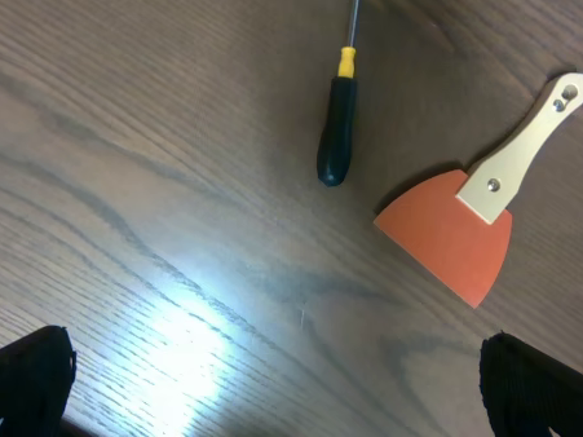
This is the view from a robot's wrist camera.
- In the camera's view, would moving the gripper a little to the left bring it sideways nearer to the beige handle?
A) no
B) yes
- A)
- If the gripper moved right, as seen from its wrist camera, would that carry it toward the orange scraper?
A) no
B) yes
- B)
- Splitting the image down the middle and listing items per half, on which half's list, right or left, does the orange scraper not appear?
A) right
B) left
- B)
- If someone wants the gripper to back off from the blade, which way, right or left, should they move it in the camera's view?
A) right
B) left
- B)
